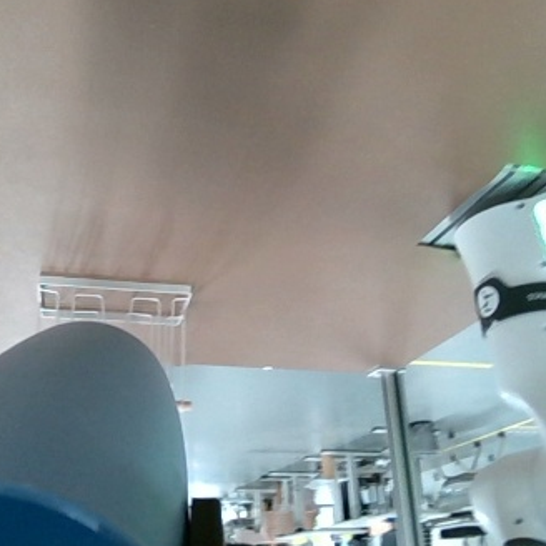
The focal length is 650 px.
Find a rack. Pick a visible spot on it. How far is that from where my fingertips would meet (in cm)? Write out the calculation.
Where the fingertips would meet: pixel (189, 535), depth ≈ 16.4 cm
Rack: pixel (115, 300), depth ≈ 102.7 cm
Ahead = object depth - fingertip depth = 102.7 - 16.4 = 86.3 cm
Right of the fingertips ≈ -17.5 cm
Down from the fingertips ≈ -6.0 cm
Total distance = √(ahead² + right² + down²) = √(86.3² + (-17.5)² + (-6.0)²) = 88.3 cm
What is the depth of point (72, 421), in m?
0.142
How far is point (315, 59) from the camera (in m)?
0.571
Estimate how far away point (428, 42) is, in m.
0.556
